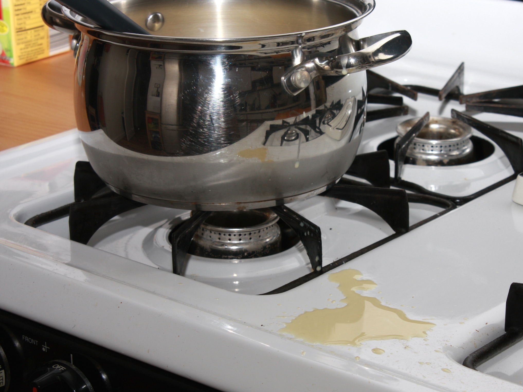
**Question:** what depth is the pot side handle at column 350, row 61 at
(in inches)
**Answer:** 23.1

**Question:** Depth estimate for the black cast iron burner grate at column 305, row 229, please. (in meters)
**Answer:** 0.637

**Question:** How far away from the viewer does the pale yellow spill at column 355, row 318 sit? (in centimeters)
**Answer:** 57.0

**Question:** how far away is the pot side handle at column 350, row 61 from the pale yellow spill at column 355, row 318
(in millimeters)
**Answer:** 157

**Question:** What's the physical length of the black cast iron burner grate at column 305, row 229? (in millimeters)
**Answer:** 307

